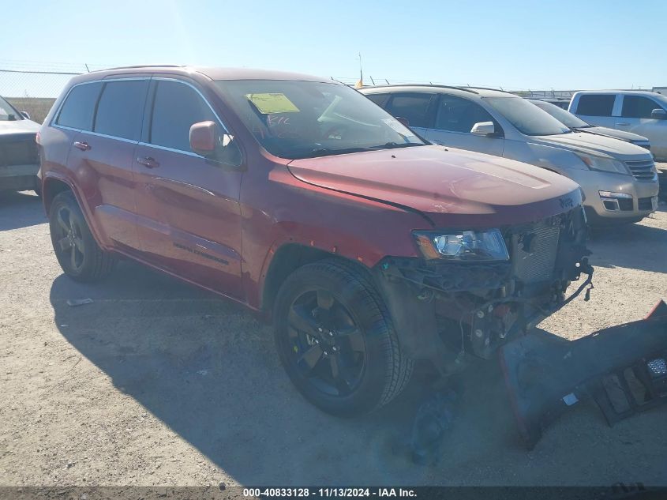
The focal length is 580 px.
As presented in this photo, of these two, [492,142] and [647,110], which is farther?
[647,110]

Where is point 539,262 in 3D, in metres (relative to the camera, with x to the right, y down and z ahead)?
(1.15, 0.07, 3.23)

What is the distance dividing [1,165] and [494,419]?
8.25 metres

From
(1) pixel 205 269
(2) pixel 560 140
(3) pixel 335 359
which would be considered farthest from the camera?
(2) pixel 560 140

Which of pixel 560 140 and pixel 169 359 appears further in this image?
pixel 560 140

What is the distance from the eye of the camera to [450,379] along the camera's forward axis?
3398 mm

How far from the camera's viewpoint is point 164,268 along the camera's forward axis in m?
4.25

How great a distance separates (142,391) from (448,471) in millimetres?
1906

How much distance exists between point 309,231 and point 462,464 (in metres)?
1.42

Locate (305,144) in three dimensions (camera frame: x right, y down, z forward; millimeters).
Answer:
(-175, -667, 3666)

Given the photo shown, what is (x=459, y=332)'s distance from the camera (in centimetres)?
289

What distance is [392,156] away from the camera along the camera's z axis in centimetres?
367

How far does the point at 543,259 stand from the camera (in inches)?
128

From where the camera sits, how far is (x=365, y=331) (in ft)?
9.65

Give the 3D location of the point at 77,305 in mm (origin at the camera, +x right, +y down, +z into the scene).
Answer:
(-2194, 474, 4953)

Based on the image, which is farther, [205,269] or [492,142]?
[492,142]

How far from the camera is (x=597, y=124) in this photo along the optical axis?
39.8 ft

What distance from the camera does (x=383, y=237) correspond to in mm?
2820

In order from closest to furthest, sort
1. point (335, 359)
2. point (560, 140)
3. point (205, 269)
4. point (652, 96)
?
1. point (335, 359)
2. point (205, 269)
3. point (560, 140)
4. point (652, 96)

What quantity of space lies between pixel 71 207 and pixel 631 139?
8.26 meters

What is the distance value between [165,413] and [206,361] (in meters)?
0.66

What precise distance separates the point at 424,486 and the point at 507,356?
0.86 meters

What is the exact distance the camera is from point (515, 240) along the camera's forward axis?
116 inches
